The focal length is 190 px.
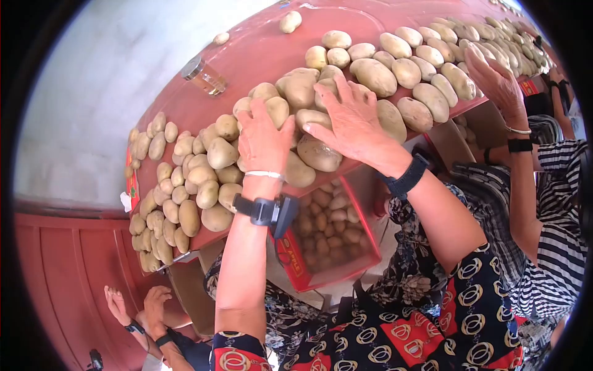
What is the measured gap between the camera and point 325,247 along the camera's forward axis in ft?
2.216

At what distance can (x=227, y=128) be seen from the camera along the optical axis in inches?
13.72

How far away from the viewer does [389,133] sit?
11.57 inches

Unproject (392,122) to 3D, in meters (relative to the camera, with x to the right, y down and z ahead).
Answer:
(0.156, -0.132, 0.285)

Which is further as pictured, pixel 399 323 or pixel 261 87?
pixel 261 87

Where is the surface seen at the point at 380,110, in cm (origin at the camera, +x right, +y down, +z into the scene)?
(14.0, -15.8, 29.6)

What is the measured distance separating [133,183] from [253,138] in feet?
2.419

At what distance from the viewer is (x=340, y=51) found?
322mm

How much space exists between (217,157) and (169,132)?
30.8 centimetres

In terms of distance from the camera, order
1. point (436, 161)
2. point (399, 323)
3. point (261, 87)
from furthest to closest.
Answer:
1. point (436, 161)
2. point (261, 87)
3. point (399, 323)

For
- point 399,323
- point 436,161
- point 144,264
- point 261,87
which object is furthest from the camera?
point 436,161

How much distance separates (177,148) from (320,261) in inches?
23.25

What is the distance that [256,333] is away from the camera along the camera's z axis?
202mm

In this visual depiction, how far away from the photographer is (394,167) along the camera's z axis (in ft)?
0.698

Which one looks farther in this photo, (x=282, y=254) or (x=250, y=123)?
(x=282, y=254)

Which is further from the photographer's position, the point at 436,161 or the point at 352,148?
the point at 436,161

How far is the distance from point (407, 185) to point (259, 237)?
0.202 metres

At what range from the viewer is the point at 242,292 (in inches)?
8.83

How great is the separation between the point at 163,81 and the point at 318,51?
0.749 metres

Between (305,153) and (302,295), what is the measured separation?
634 millimetres

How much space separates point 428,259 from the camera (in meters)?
0.253

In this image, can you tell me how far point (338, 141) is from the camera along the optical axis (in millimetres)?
245

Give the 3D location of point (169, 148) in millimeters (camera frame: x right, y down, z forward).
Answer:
(-441, -164, 504)
